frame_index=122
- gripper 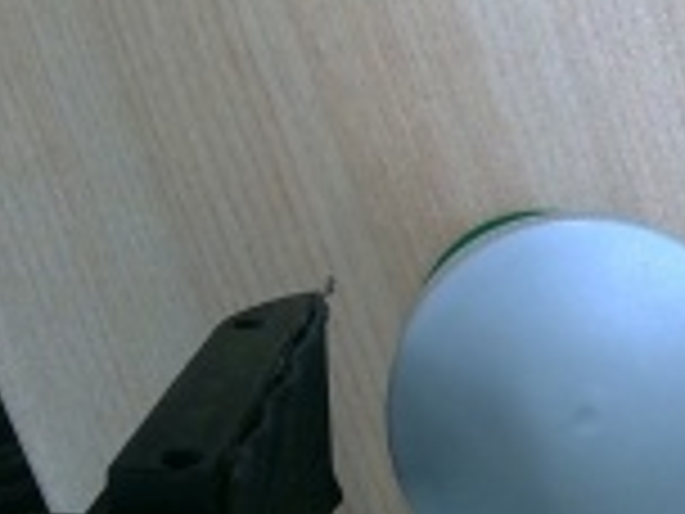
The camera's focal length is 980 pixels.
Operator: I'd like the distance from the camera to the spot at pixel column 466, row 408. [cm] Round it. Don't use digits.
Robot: Ten centimetres
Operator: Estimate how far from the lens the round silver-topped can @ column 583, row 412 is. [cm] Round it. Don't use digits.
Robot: Nine centimetres
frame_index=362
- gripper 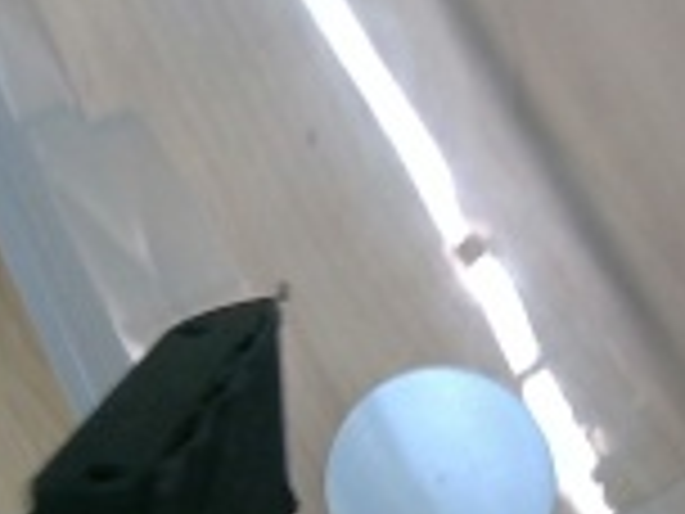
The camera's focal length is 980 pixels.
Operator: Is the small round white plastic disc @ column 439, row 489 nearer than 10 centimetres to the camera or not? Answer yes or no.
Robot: No
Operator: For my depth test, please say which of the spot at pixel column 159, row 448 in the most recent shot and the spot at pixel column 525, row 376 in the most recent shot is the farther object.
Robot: The spot at pixel column 525, row 376 in the most recent shot
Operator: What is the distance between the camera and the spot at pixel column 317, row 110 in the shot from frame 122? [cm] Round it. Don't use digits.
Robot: Fifteen centimetres
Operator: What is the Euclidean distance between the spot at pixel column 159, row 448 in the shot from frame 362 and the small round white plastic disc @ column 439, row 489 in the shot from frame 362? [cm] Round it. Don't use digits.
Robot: Sixteen centimetres
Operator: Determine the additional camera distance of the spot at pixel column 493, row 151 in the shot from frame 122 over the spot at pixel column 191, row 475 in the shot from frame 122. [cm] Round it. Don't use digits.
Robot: Eight centimetres
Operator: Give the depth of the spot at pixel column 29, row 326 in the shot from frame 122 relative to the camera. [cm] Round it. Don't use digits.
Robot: Sixteen centimetres
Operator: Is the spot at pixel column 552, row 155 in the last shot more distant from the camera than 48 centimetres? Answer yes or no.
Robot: No
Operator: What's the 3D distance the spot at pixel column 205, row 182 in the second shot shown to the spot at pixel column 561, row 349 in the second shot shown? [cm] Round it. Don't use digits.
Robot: Nine centimetres
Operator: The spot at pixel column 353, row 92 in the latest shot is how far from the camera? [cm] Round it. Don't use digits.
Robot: Twenty-five centimetres
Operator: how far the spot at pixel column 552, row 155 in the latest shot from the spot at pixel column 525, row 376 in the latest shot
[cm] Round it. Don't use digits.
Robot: Six centimetres
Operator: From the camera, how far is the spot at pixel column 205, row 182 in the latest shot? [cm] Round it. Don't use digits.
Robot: Twenty-four centimetres
